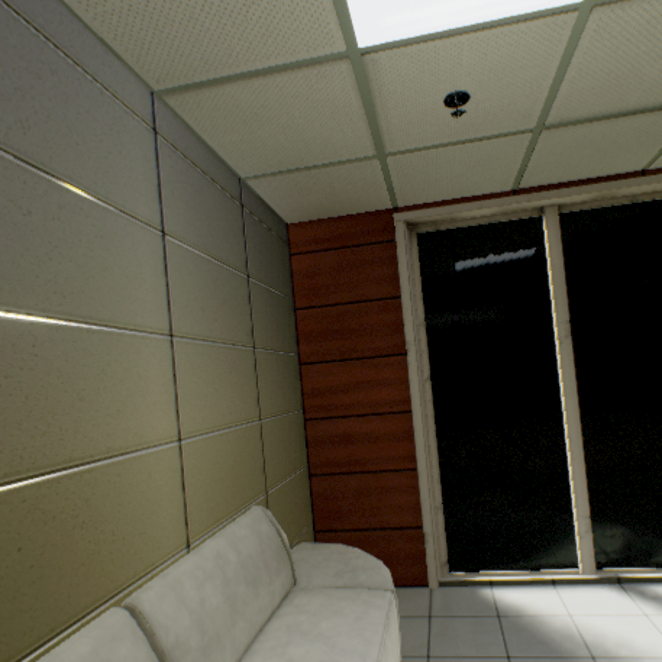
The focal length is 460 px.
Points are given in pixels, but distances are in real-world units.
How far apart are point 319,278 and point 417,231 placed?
99 centimetres

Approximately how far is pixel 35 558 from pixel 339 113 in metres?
2.45

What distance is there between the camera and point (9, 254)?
1504 millimetres

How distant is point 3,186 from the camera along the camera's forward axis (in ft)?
5.01

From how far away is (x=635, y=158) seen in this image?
3451 mm

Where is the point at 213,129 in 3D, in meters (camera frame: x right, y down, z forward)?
(-0.64, -1.11, 2.76)

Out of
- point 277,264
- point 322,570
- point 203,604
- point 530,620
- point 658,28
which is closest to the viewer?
point 203,604

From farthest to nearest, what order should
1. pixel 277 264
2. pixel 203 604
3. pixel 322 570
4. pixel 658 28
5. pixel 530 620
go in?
pixel 277 264
pixel 530 620
pixel 322 570
pixel 658 28
pixel 203 604

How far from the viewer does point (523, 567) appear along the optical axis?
3.76 m

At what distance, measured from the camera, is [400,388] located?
3.98 metres

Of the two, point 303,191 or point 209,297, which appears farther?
point 303,191

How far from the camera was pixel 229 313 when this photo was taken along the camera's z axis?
9.67 ft

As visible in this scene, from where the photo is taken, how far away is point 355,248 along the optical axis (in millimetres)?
4197

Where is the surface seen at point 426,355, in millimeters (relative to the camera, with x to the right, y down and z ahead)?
(872, 235, 4114)

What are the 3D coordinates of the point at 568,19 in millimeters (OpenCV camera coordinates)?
(1041, -1344, 2062)

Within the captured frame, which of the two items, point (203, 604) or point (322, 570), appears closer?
point (203, 604)

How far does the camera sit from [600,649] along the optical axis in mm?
2629

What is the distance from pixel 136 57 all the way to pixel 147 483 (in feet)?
5.99

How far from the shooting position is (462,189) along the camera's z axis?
12.5 feet

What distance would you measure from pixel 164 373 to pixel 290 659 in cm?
138

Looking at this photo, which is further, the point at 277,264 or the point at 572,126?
the point at 277,264

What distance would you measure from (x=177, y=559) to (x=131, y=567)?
32 cm

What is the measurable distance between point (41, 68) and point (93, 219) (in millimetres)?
500
